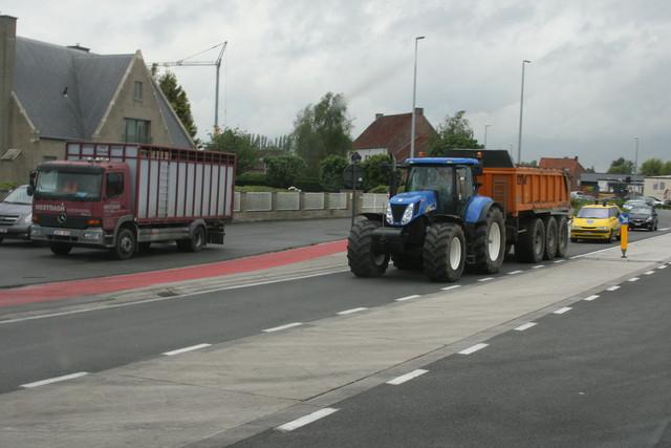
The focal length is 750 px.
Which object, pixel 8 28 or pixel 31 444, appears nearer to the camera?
pixel 31 444

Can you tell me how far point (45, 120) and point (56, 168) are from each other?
2517cm

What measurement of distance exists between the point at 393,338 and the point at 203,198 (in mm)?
14035

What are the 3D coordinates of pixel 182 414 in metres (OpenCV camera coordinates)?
(-1.22, 1.53, 6.03)

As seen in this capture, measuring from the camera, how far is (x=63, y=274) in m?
16.3

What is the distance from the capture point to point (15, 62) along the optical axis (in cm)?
4234

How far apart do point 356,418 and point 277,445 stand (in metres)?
0.91

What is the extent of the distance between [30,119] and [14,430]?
3956 centimetres

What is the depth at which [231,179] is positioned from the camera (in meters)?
24.0

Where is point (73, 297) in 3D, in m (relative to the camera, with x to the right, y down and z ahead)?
(-4.48, 1.26, 12.87)

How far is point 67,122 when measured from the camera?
44.1m

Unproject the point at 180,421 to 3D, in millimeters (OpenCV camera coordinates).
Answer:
(-1207, 1538, 5859)

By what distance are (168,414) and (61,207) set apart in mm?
14452

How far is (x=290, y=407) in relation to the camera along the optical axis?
6.31m

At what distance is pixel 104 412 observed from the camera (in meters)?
6.04

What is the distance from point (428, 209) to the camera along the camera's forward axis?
16.5m

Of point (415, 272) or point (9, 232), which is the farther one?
point (9, 232)

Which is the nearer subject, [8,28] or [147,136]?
[8,28]

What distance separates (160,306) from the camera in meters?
12.2

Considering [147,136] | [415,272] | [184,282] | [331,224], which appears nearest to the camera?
[184,282]

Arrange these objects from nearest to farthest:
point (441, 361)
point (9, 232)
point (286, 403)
1. point (286, 403)
2. point (441, 361)
3. point (9, 232)

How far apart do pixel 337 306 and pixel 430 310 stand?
5.10 ft

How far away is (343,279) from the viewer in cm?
1664
